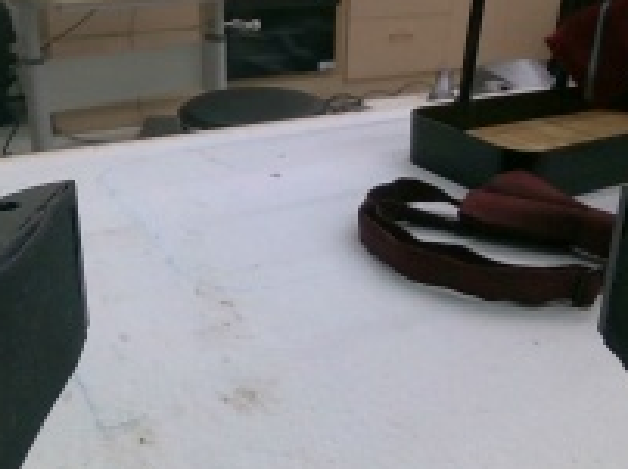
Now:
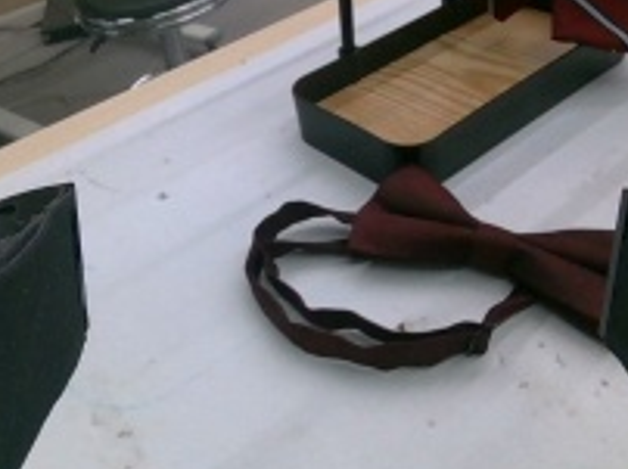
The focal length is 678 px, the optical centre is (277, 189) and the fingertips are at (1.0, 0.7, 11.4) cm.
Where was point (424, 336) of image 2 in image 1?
[534, 270]
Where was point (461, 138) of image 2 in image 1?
[569, 167]
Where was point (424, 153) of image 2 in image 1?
[534, 166]
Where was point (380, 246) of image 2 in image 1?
[490, 215]
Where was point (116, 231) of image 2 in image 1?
[230, 188]
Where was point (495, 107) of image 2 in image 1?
[604, 146]
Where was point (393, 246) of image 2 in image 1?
[503, 216]
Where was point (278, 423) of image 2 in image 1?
[379, 318]
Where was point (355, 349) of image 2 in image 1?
[463, 273]
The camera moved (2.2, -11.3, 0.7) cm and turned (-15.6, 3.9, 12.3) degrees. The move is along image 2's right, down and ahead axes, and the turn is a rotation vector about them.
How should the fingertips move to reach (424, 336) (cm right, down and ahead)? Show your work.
Same point in image 1: (534, 270)
Lens distortion: small
Without the rotation = (534, 270) rotated by (15.6, -3.9, -12.3) degrees = (477, 34)
Parallax in y = 34 - 336 = -302 px
Pixels from centre = 34 - 189 = -155 px
Depth = (focal length * move down - pixels from centre * move ahead) / parallax = (678 * (-11.3) - (-155) * 0.7) / (-302) = (-7661.4 - (-108.5)) / (-302) = -7552.9 / (-302) = 25.0 cm
Right of the camera = (x - centre x) * depth / focal length = (424 - 277) * 25.0 / 678 = 5.4 cm
Down from the camera = (y - centre y) * depth / focal length = (336 - 189) * 25.0 / 678 = 5.4 cm
From the fingertips = (right, down, depth) - fingertips = (5.4, 5.4, 25.0) - (1.0, 0.7, 11.4) = (4.4, 4.7, 13.6) cm
Would closing now pinch that exact spot? no
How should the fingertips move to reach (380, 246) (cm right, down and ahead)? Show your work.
Same point in image 1: (490, 215)
Lens distortion: small
Without the rotation = (490, 215) rotated by (15.6, -3.9, -12.3) degrees = (428, -13)
Parallax in y = -13 - 246 = -259 px
Pixels from centre = -13 - 189 = -202 px
Depth = (focal length * move down - pixels from centre * move ahead) / parallax = (678 * (-11.3) - (-202) * 0.7) / (-259) = (-7661.4 - (-141.4)) / (-259) = -7520 / (-259) = 29.0 cm
Right of the camera = (x - centre x) * depth / focal length = (380 - 277) * 29.0 / 678 = 4.4 cm
Down from the camera = (y - centre y) * depth / focal length = (246 - 189) * 29.0 / 678 = 2.4 cm
From the fingertips = (right, down, depth) - fingertips = (4.4, 2.4, 29.0) - (1.0, 0.7, 11.4) = (3.4, 1.7, 17.6) cm
Would closing now pinch that exact spot? no
